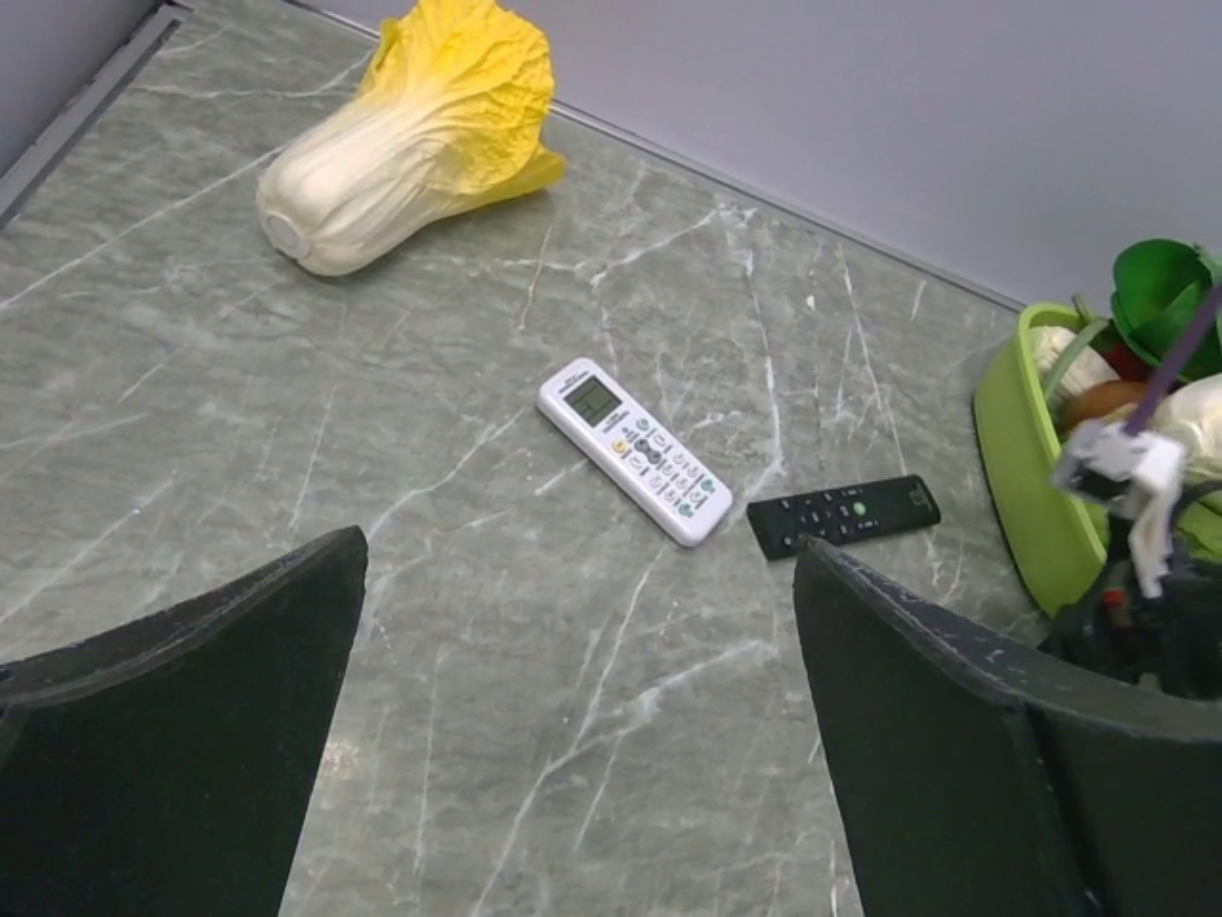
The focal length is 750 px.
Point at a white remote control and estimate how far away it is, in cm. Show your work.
Location: (621, 438)
Edges: (555, 374), (714, 526)
Span in the image = √((714 − 555)² + (526 − 374)²) = 220 px
Actual span ≈ 13.1 cm
Depth = focal length × actual span ÷ span in the image = 750 × 13.1 ÷ 220 = 44.7 cm
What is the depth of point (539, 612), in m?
0.398
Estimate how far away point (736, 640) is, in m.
0.433
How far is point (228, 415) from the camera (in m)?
0.388
